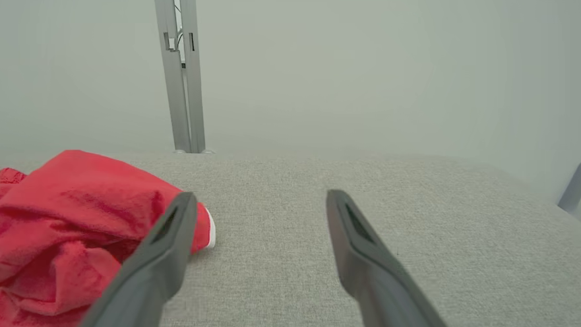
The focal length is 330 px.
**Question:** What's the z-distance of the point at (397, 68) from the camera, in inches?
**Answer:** That's 29.0 inches.

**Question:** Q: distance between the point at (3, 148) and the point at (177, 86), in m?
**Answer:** It comes to 0.484 metres.

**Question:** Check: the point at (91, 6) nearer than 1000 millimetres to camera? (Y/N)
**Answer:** Y

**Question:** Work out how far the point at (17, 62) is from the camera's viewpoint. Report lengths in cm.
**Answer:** Close to 64.5 centimetres.

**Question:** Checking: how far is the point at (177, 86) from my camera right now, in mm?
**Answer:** Estimated at 707 millimetres.

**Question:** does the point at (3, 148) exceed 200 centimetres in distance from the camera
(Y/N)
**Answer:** N

